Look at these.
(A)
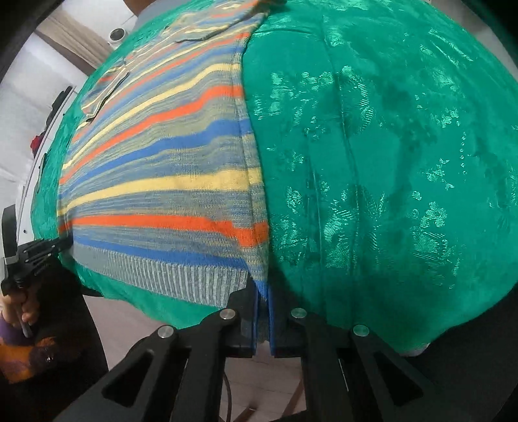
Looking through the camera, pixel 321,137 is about 10.3 centimeters away.
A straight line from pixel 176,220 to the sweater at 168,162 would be 4.1 centimeters long.
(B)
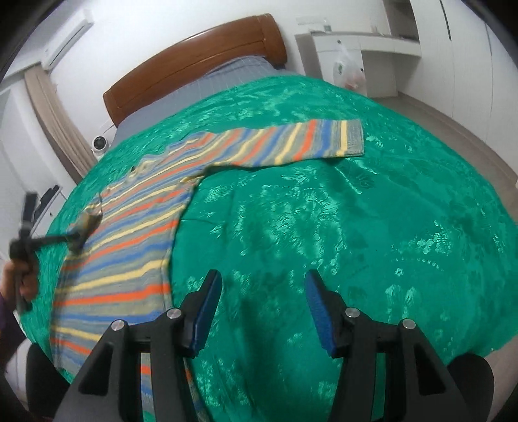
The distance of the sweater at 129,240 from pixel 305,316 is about 23.6 centimeters.
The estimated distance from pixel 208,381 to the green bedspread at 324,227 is 16.1 centimeters.
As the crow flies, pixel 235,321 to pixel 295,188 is 14.5 centimeters.
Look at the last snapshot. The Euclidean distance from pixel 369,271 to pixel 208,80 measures 155.4 centimeters.
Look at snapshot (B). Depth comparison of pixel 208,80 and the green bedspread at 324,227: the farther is pixel 208,80.
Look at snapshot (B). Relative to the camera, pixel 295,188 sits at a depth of 21.2 centimeters.
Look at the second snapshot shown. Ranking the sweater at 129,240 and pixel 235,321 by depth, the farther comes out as the sweater at 129,240.
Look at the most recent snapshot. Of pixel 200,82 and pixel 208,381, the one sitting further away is pixel 200,82.
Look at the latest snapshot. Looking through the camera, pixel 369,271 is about 12.9 centimeters away.
